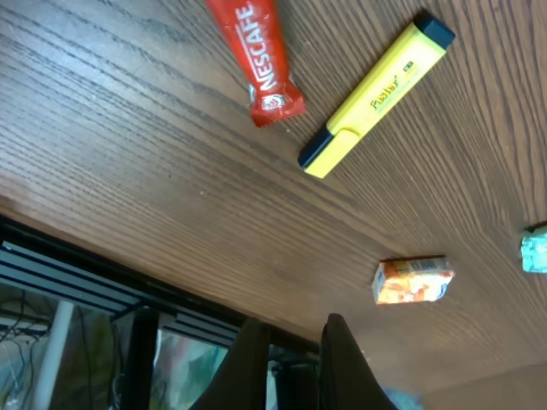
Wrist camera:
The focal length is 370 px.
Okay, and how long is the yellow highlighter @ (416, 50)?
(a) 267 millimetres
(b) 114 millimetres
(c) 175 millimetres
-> b
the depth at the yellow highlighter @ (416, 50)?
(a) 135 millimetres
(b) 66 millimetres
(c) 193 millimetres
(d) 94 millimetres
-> c
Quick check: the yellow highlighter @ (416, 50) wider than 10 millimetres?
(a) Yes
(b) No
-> a
